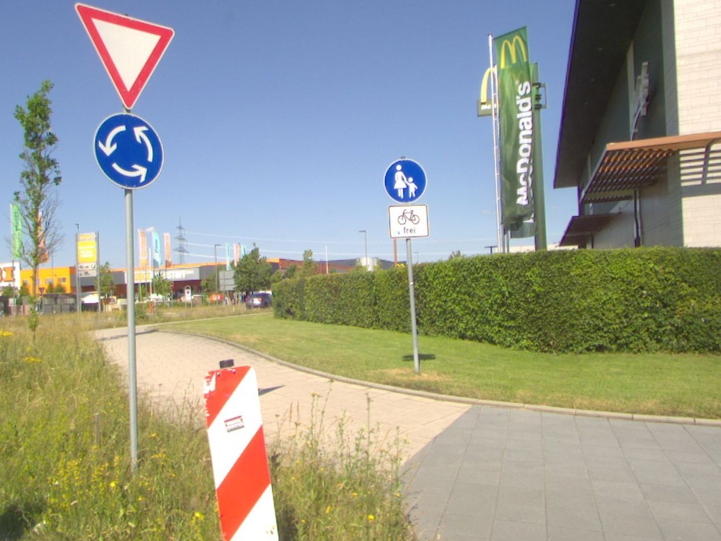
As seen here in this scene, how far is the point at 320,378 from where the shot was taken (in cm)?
864

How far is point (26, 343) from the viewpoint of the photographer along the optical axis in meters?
12.4

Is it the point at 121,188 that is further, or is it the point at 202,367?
the point at 202,367

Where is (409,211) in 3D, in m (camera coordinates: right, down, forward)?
(0.65, -0.77, 8.36)

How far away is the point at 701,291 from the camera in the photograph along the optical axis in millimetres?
9699

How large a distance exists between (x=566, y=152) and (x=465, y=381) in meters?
33.6

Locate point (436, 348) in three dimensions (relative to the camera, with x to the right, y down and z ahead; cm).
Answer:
(143, 146, 1182)

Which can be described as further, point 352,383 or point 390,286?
point 390,286

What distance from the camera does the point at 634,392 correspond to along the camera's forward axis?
7113 mm

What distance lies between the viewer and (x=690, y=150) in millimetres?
15025

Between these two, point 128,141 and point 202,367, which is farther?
point 202,367

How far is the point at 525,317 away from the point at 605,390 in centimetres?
371

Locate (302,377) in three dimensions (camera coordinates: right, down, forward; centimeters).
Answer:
(-86, 151, 865)

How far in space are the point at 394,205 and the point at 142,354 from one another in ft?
22.9

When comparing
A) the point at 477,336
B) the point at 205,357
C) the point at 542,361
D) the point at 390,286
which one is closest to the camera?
the point at 542,361

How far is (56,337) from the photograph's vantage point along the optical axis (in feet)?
45.3

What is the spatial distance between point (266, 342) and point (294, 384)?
5.24 metres

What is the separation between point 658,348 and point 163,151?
8372 mm

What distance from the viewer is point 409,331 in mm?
15035

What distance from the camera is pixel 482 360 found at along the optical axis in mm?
10182

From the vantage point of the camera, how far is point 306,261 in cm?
5690

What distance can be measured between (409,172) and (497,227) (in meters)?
15.6

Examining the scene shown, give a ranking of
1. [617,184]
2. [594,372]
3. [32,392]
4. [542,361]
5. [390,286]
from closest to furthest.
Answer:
[32,392]
[594,372]
[542,361]
[390,286]
[617,184]
